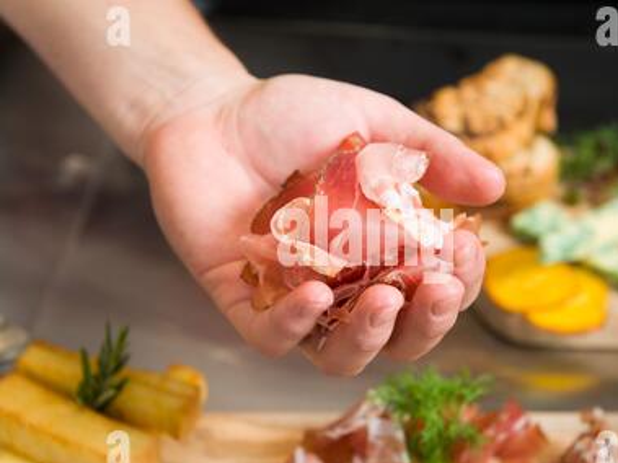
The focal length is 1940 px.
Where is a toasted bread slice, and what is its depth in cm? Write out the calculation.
Pixel: (498, 106)
Edge pixels: (428, 118), (555, 93)
Apparent size = sqrt((555 - 428)**2 + (118 - 93)**2) = 129 px
Real size ~ 7.1 cm
Depth = focal length * real size / apparent size = 1940 * 7.1 / 129 = 106.8 cm
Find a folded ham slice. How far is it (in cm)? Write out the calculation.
Pixel: (348, 230)
Edge pixels: (242, 276), (462, 216)
Apparent size = sqrt((462 - 242)**2 + (276 - 216)**2) = 228 px
Real size ~ 9.0 cm
Depth = focal length * real size / apparent size = 1940 * 9.0 / 228 = 76.6 cm
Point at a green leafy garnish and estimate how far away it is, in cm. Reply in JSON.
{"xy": [615, 163], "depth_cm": 110.9}
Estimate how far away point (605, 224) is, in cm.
105.4
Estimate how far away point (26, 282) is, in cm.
102.1
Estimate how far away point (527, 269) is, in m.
1.021
